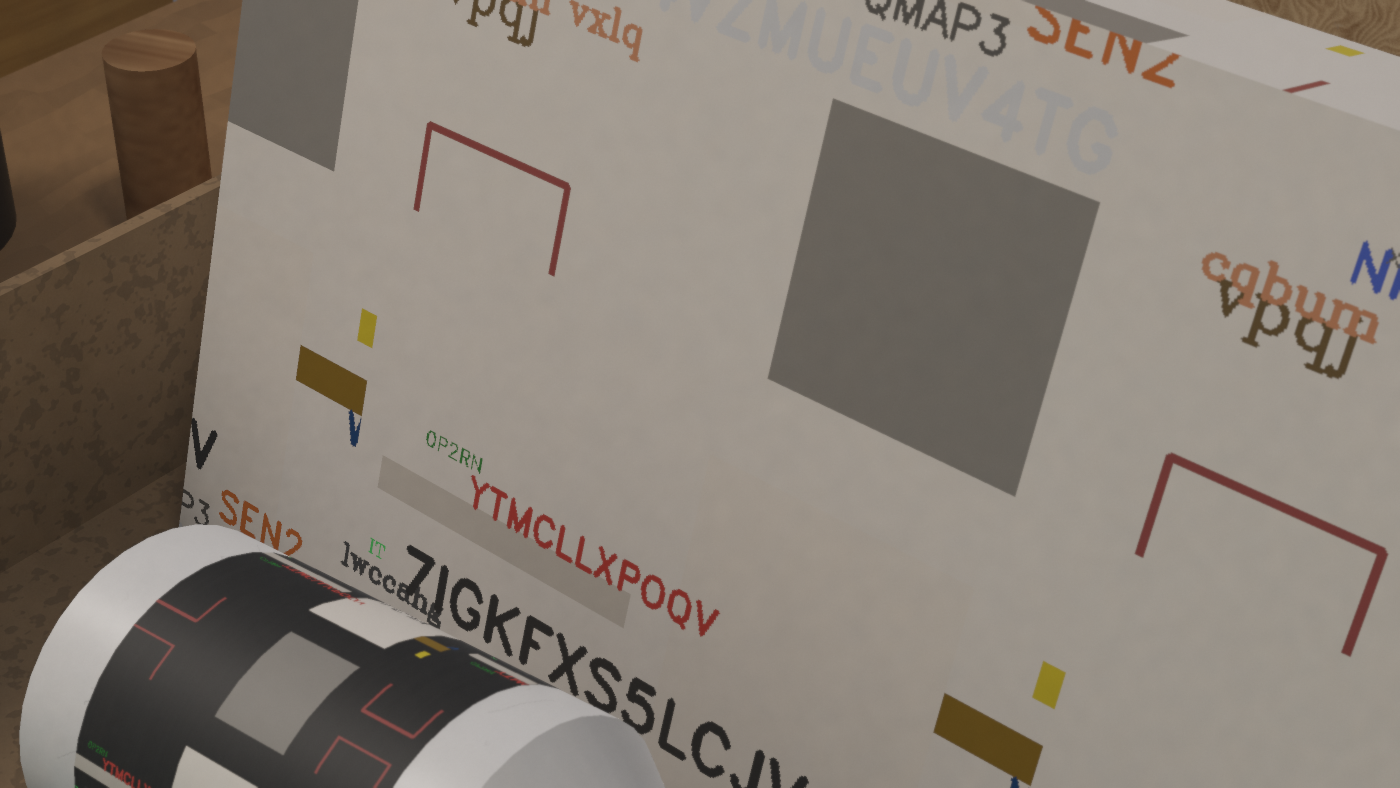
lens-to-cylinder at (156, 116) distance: 606 millimeters
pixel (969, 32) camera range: 352 millimeters
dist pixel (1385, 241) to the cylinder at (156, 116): 388 millimeters
